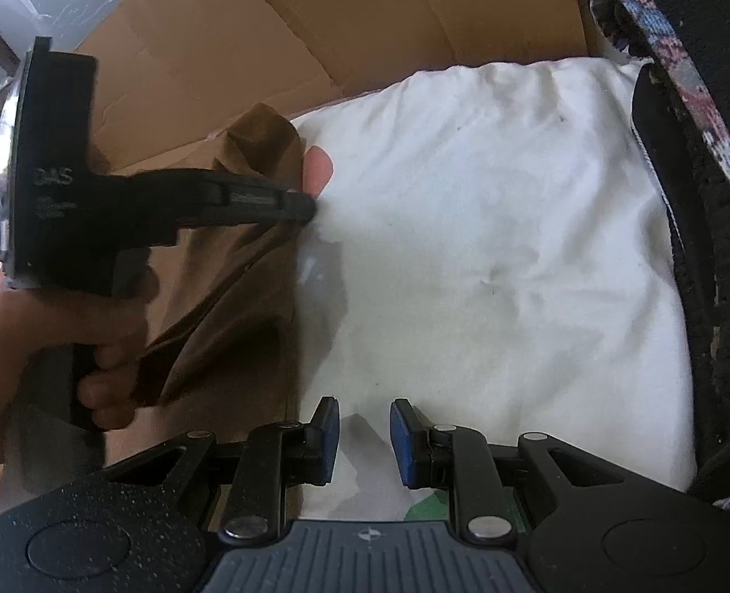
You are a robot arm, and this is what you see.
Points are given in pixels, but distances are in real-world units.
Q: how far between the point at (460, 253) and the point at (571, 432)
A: about 9.8 centimetres
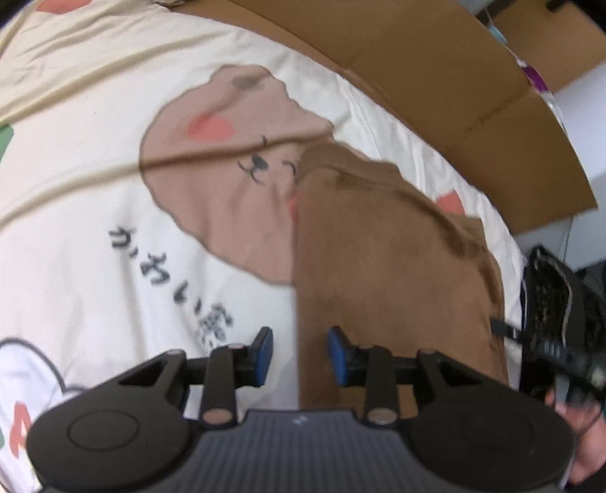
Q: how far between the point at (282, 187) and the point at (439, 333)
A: about 18.6 centimetres
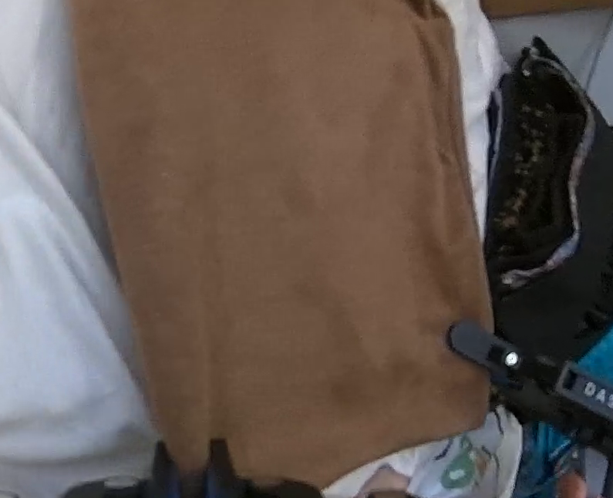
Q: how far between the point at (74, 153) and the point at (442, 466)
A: about 30.9 centimetres
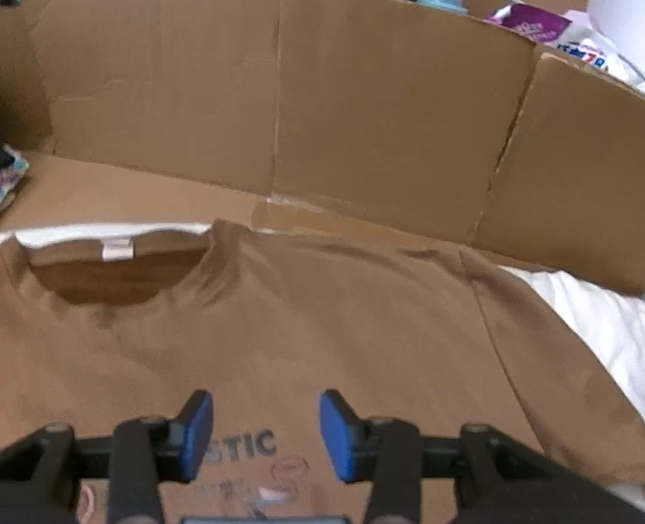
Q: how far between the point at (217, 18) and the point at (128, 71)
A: about 11.8 centimetres
